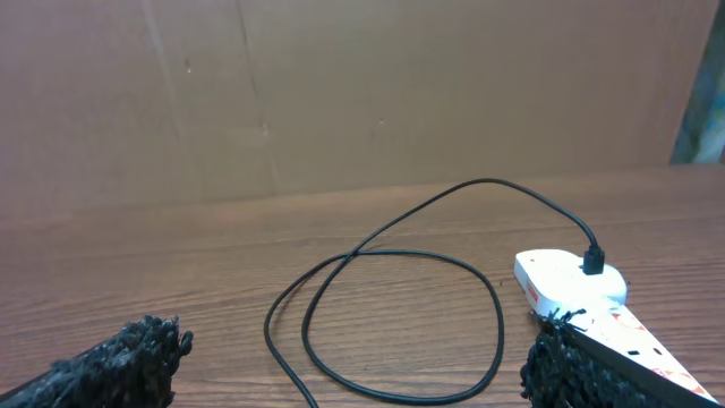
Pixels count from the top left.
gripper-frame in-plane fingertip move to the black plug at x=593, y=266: Right 7 inches; down 4 inches.
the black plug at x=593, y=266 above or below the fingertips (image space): Above.
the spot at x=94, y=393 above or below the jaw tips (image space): Below.
